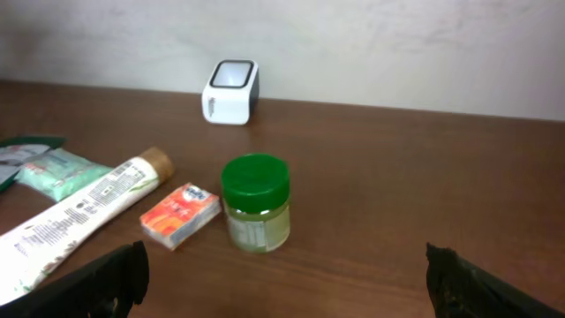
<question>Imagine showing someone this image flipped left-to-right; which object would they see farther right, the jar or the green glove package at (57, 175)?
Options: the green glove package | the jar</question>
<answer>the green glove package</answer>
<question>To tow the jar over to the green glove package, which way should the robot drag it, left or right?
Options: left | right</question>
<answer>left</answer>
